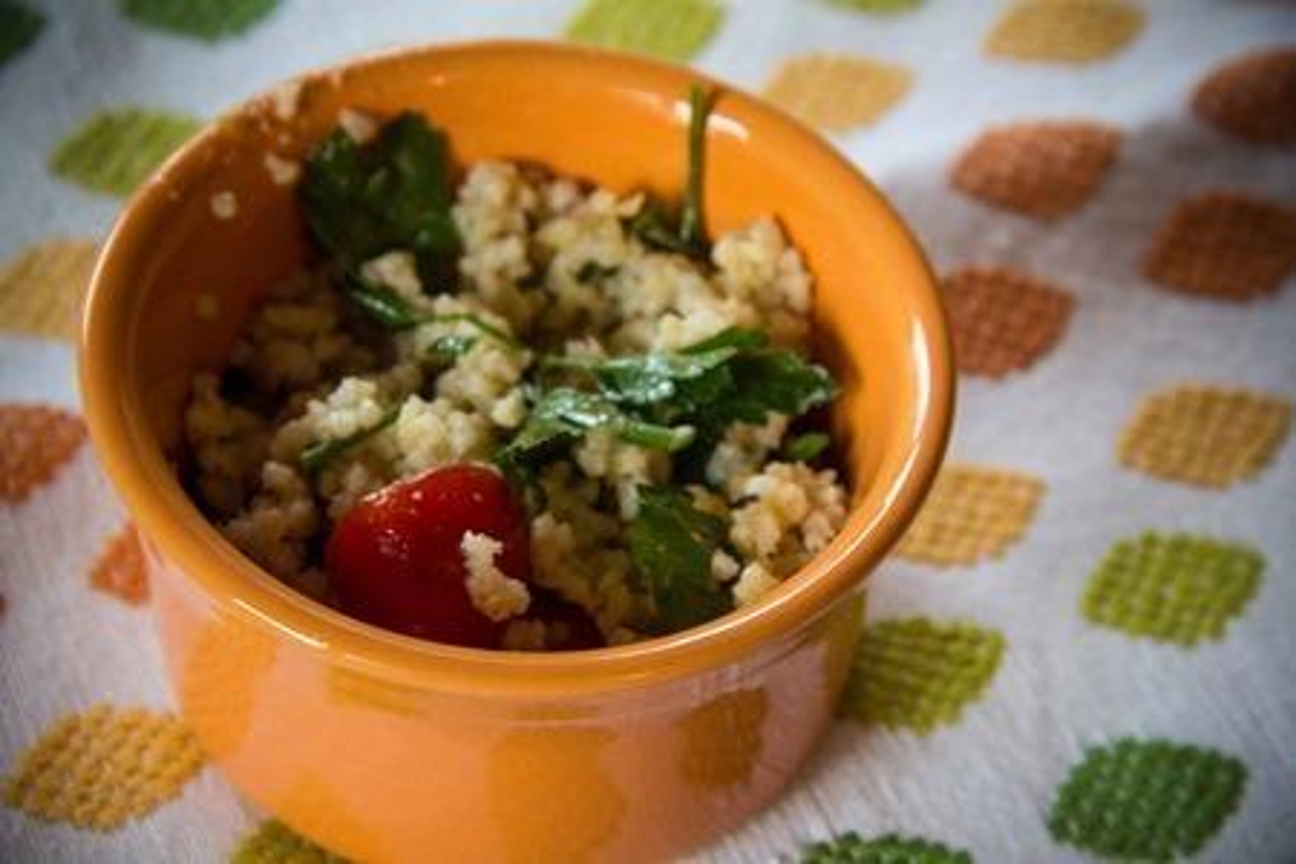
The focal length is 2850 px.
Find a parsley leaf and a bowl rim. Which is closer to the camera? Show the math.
Parsley leaf: at (577, 421), depth ≈ 32.4 cm
Bowl rim: at (476, 663), depth ≈ 28.7 cm
Compare the depths: 28.7 < 32.4
Closer: bowl rim
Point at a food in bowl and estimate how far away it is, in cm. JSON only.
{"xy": [519, 401], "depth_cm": 32.7}
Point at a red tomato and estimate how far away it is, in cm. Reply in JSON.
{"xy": [427, 554], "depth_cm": 30.5}
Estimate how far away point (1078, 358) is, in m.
0.388
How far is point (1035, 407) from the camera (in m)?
0.381
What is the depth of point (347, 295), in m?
0.345
